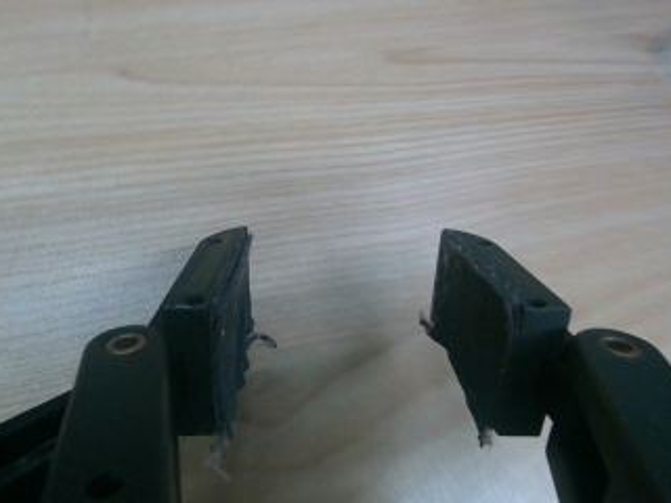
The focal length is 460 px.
Of the two, the point at (412, 42) and the point at (47, 216), which one is farther back?
point at (412, 42)
From where this photo was taken, how far away is the point at (231, 317)? In cm, please. Just the number.
7.9
How far is the point at (493, 223) from me, looking through this camera? In cm, please. Just the number.
14.2
From where this photo was taken, how far away is the point at (361, 462)? In cm, please. Just the number.
10.4
Which is closer to where the photo was taken from, the point at (638, 256) or the point at (235, 353)?
point at (235, 353)
